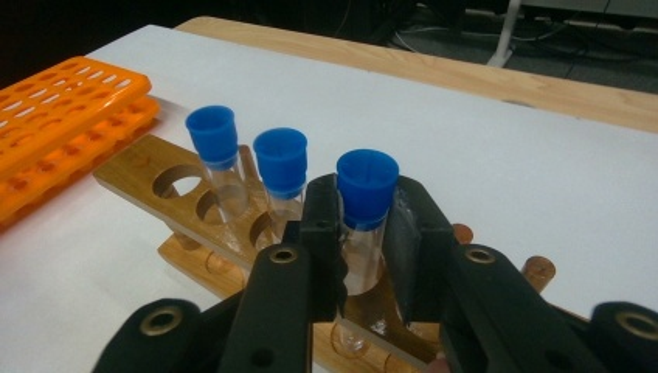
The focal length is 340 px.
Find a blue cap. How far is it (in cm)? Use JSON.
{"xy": [368, 170], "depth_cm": 7.7}
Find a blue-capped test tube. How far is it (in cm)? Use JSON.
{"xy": [211, 120], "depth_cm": 11.7}
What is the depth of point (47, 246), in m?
0.246
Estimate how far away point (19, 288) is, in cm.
22.3
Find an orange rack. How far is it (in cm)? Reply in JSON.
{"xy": [78, 109], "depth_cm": 28.9}
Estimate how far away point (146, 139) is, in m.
0.178
